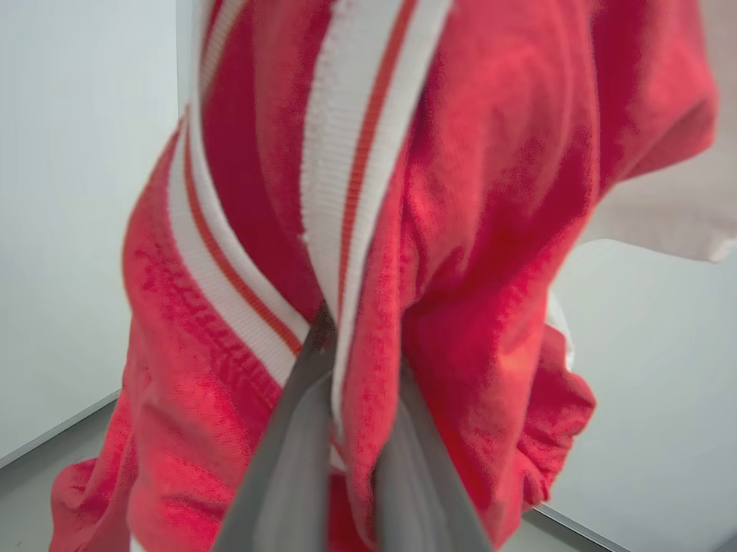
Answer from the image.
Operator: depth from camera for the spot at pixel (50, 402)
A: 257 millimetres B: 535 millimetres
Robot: B
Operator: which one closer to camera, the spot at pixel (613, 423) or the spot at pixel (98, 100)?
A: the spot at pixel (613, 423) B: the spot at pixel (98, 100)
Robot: B
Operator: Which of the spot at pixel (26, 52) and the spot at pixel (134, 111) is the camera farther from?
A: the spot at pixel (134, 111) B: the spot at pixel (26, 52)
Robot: A
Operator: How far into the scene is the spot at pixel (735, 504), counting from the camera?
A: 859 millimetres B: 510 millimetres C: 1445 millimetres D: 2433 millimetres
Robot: B
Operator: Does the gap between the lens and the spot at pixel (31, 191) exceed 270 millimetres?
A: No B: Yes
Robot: B
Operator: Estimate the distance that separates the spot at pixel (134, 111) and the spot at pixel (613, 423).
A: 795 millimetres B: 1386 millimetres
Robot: A
